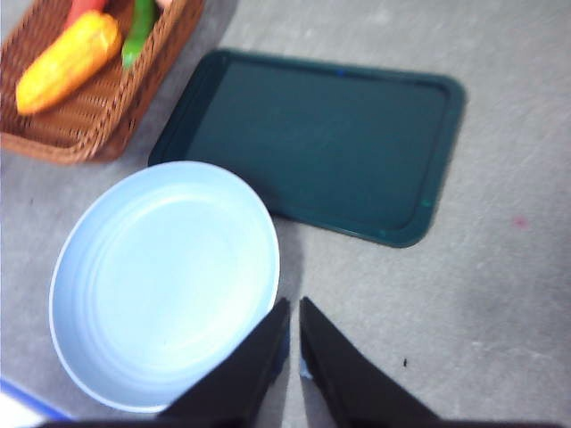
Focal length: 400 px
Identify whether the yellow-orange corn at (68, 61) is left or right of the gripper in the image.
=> I'm going with left.
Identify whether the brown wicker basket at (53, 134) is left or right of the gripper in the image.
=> I'm going with left.
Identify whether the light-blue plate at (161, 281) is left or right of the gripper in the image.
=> I'm going with left.
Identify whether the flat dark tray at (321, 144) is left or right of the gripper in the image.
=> I'm going with right.
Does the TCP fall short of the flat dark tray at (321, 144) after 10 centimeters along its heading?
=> Yep
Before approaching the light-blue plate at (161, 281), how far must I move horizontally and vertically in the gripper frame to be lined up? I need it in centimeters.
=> Go 11.3 centimeters left and 10.8 centimeters down.
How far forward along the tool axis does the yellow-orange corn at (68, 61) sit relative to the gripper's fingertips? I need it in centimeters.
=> Approx. 33.9 centimeters.
